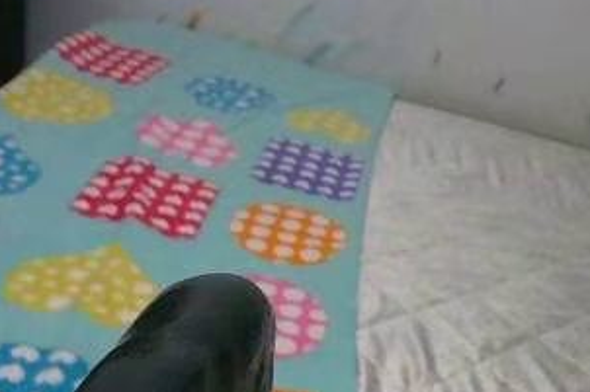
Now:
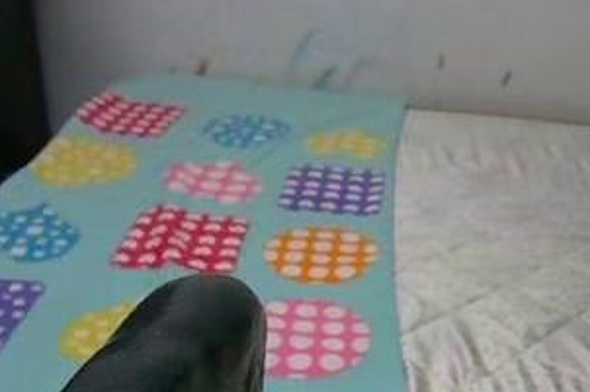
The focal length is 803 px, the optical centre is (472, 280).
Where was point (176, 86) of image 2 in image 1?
[163, 36]
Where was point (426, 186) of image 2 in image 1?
[404, 180]
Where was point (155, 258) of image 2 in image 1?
[116, 210]
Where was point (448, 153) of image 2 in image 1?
[429, 150]
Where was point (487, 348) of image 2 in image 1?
[442, 354]
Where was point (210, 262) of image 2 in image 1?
[173, 223]
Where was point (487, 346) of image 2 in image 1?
[442, 352]
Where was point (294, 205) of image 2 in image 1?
[267, 178]
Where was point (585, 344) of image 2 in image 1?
[539, 364]
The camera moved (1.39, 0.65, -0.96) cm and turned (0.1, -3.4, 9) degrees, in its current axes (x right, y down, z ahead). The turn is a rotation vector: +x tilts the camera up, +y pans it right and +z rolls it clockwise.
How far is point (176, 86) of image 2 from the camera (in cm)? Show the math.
Same point in image 1: (163, 36)
Lens distortion: small
Corrected for the turn = (163, 36) rotated by (-0.1, 3.4, -9) degrees = (183, 89)
Shift in x = 183 - 176 = 7 px, too small to triangulate
Depth by eye: about 126.8 cm
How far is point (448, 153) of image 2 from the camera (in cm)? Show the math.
Same point in image 1: (429, 150)
Lens distortion: small
Corrected for the turn = (429, 150) rotated by (-0.1, 3.4, -9) degrees = (457, 156)
Shift in x = 457 - 448 = 9 px, too small to triangulate
Depth by eye: about 123.5 cm
